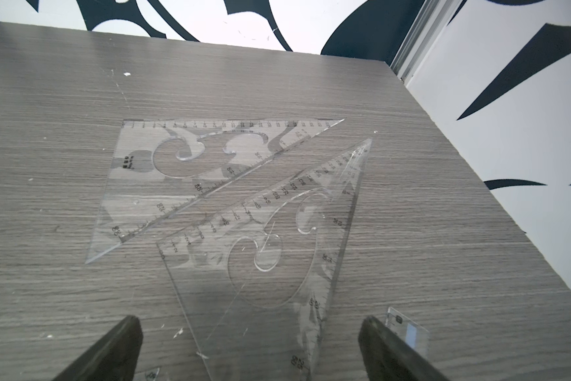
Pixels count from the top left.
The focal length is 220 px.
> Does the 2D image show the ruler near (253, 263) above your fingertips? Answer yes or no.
Yes
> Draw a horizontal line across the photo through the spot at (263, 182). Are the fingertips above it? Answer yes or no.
No
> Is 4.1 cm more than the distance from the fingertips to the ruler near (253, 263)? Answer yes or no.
No
